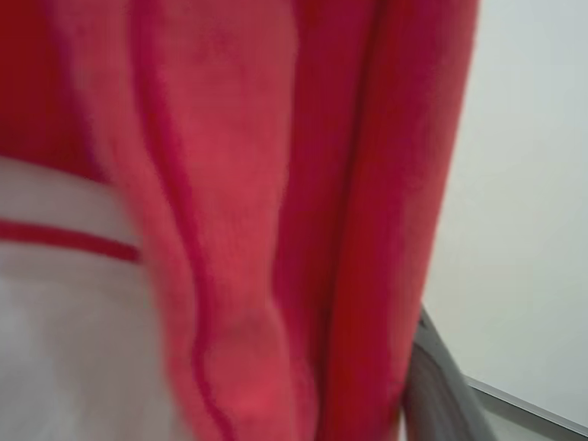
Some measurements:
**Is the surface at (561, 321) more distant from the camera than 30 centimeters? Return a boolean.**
true

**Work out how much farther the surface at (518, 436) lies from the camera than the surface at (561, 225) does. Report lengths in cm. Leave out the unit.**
11.2

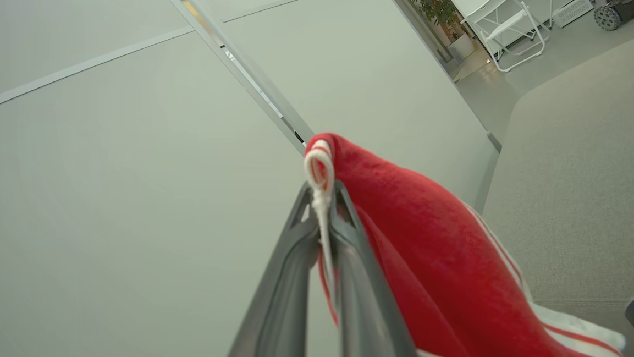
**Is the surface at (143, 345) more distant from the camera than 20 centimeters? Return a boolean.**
true

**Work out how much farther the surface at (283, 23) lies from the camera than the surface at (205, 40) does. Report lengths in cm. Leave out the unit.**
14.3

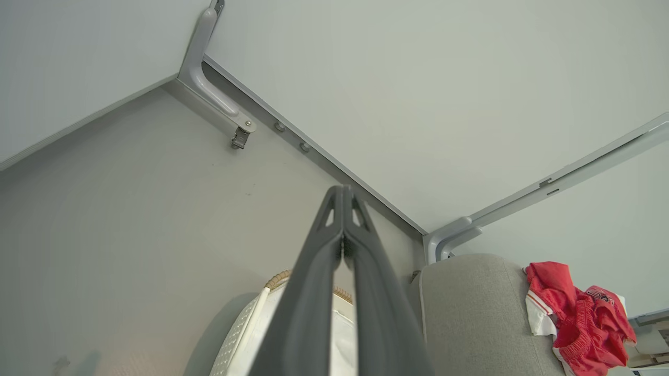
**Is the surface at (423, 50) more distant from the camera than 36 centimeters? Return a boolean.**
true

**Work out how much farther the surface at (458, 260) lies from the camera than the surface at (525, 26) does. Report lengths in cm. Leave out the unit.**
16.8

